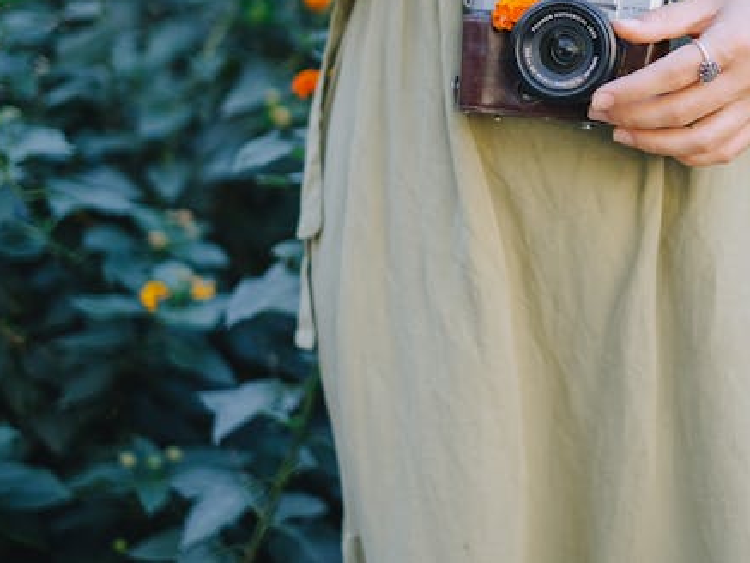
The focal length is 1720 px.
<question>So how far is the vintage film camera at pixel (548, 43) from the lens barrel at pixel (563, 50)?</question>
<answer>1.0 cm.</answer>
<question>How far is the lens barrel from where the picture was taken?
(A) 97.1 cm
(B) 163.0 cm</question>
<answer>A</answer>
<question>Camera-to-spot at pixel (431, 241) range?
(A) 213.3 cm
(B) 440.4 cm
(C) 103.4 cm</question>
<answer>C</answer>
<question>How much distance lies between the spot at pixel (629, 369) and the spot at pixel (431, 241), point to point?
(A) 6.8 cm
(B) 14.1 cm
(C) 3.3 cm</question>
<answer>B</answer>
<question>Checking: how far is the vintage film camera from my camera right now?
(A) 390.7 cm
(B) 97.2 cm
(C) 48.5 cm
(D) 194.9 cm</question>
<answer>B</answer>
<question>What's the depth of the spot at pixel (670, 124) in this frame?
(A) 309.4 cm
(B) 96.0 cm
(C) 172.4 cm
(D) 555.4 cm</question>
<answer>B</answer>
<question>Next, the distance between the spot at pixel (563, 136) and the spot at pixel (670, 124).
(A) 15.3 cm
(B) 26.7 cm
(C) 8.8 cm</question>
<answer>C</answer>
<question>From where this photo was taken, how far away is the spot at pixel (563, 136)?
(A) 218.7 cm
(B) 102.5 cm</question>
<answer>B</answer>
